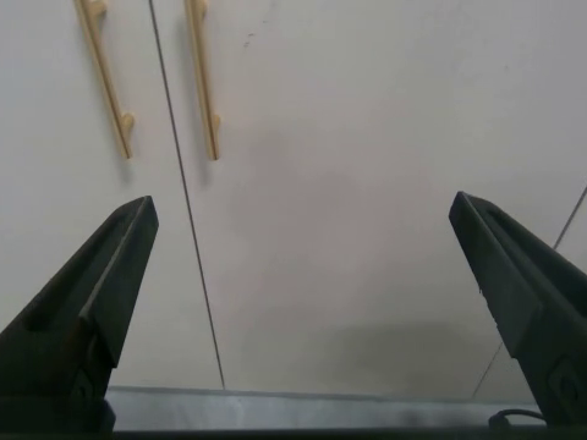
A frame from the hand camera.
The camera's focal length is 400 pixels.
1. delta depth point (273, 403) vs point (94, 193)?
36.0 centimeters
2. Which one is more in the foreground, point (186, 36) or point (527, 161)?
point (186, 36)
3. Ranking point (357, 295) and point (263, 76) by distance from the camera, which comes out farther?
point (357, 295)
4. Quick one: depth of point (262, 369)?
62.4 centimeters
